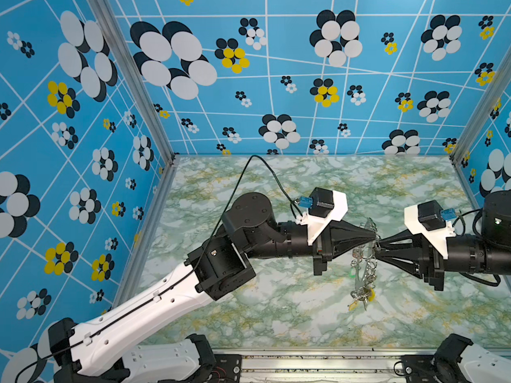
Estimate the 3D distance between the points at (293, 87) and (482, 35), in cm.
59.1
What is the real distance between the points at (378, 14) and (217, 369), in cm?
104.2
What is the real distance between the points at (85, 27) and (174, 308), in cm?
77.3
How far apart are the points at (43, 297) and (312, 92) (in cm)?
92.4
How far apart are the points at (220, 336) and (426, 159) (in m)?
0.979
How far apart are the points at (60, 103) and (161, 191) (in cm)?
50.7
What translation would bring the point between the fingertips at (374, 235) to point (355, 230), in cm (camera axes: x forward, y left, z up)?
-1.2, 3.2, 1.0
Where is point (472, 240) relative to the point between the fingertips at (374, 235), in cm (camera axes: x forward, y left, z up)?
-3.5, -13.6, -0.1
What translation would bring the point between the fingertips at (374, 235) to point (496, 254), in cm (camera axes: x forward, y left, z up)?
-5.4, -15.8, -1.7
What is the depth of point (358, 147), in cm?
123.6
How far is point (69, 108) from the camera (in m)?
0.731
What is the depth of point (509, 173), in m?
0.973
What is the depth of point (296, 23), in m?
0.876
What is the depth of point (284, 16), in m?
0.857
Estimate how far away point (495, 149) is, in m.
1.030
